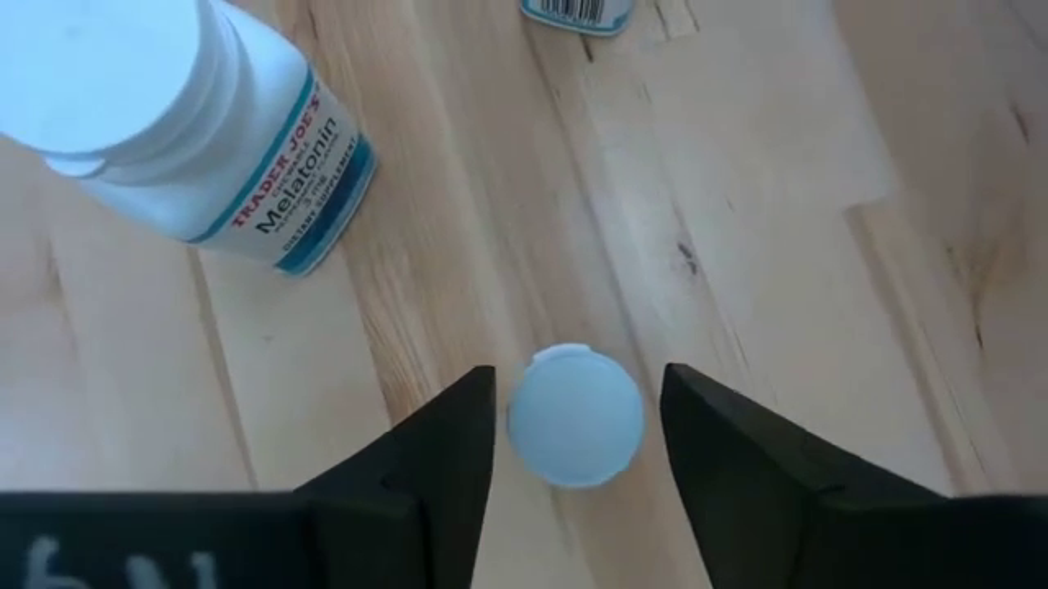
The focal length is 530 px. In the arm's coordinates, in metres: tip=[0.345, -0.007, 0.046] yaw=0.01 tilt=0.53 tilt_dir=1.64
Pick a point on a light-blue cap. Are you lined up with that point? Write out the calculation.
Light-blue cap: at (575, 416)
Where the gripper would land: (585, 391)
Error right in the picture ~ -0.003 m
Error up in the picture ~ -0.005 m
Picture right, in the arm's axes = (cos(yaw), sin(yaw)) = (cos(0.01), sin(0.01)) = (1.000, 0.010)
Picture up, in the arm's axes = (-sin(yaw), cos(yaw)) = (-0.010, 1.000)
Move = error right * picture right + error up * picture up = -0.003 * (1.000, 0.010) + (-0.005) * (-0.010, 1.000) = (-0.003, -0.005) m
Goal = tip + move = (0.345, -0.007) + (-0.003, -0.005) = (0.342, -0.012) m
Length of the move = sqrt((-0.003)**2 + (-0.005)**2) = 0.006 m
Lined up (within 0.02 m)? 0.006 < 0.02, so yes
